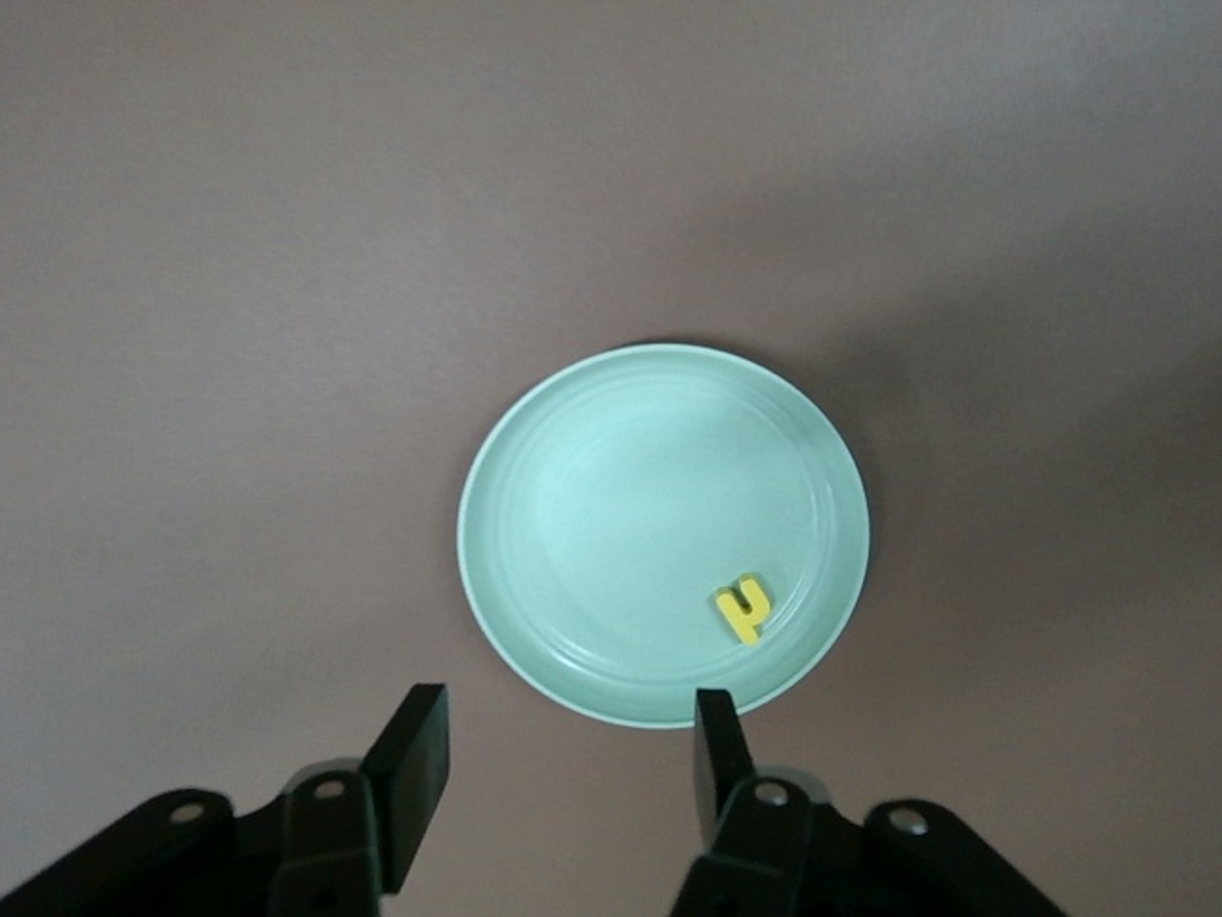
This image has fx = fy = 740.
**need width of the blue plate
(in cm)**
19.8 centimetres

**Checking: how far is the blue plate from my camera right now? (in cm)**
37.3 centimetres

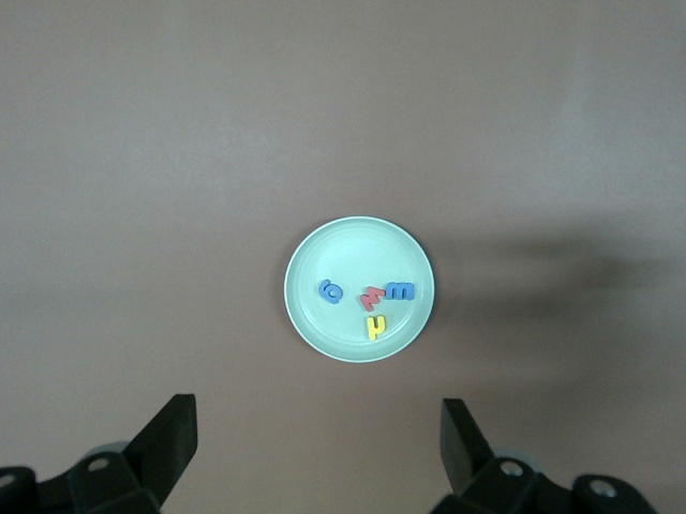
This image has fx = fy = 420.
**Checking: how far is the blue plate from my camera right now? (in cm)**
56.7 centimetres

